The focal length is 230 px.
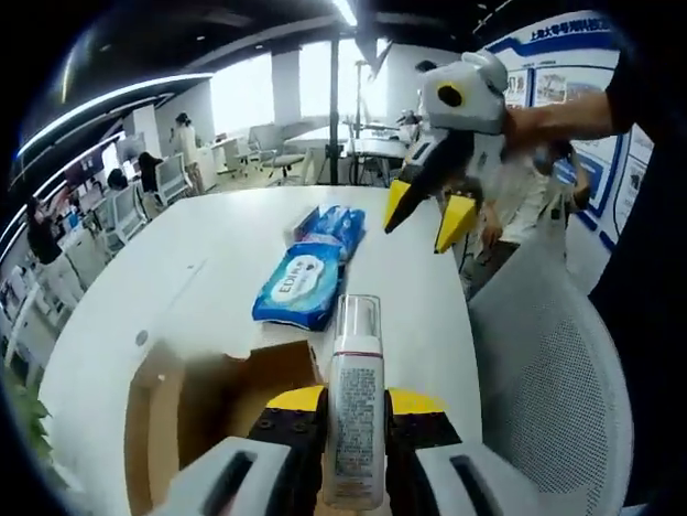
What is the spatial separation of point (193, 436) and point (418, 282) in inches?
16.40

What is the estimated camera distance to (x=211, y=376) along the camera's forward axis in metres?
0.21

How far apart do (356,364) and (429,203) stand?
0.66 metres

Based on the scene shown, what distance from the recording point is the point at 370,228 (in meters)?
0.55

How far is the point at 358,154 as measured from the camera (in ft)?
2.71

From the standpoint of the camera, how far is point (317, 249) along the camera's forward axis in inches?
16.57

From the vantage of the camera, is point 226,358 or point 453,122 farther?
point 226,358

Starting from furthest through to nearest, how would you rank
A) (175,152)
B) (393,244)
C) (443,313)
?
(175,152) > (393,244) > (443,313)

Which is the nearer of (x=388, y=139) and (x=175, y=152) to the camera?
(x=388, y=139)

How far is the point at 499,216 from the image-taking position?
0.85 meters

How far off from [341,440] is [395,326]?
266mm

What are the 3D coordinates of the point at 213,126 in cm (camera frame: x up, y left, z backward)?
(262.5, 254.9, -347.3)

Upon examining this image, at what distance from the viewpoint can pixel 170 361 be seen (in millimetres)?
193

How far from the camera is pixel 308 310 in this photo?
30.8 cm

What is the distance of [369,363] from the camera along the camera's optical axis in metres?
0.10

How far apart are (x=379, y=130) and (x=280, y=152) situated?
60.67 inches

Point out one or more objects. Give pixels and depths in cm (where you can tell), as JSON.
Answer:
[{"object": "soft blue wipes pack", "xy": [302, 283], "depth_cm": 35.2}, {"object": "white pump bottle", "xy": [355, 369], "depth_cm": 10.1}, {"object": "smaller blue pack", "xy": [333, 227], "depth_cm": 46.2}, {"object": "open brown shoe box", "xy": [203, 402], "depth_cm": 19.5}, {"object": "grey mesh chair", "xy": [544, 369]}]

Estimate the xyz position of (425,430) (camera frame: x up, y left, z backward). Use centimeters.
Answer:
(-6.0, -2.8, -6.1)
